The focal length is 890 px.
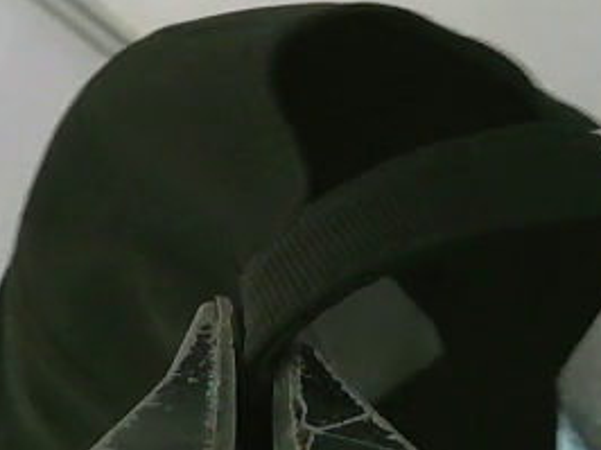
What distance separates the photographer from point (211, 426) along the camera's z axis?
0.304 ft

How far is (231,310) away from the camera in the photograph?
0.454 ft

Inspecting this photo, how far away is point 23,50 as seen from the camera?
0.85m

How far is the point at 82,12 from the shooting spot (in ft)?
2.83

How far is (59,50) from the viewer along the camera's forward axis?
87.3cm

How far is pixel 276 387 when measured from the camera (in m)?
0.11
